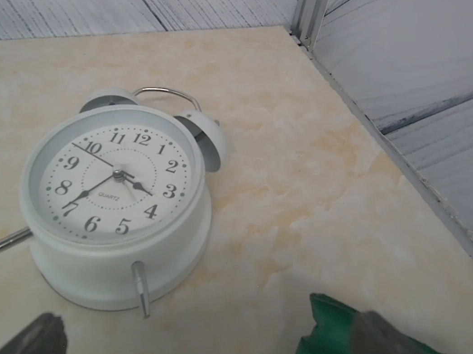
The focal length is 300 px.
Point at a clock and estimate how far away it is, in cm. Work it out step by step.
Position in the image: (114, 195)
Edges: (32, 150), (207, 235)
Size in the image = sqrt((207 - 32)**2 + (235 - 150)**2) = 195 px
Actual size ~ 11.1 cm
Depth = focal length * actual size / size in the image = 300 * 11.1 / 195 = 17.1 cm
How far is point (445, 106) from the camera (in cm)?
28.4
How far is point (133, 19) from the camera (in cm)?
39.9
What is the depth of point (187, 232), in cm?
16.6
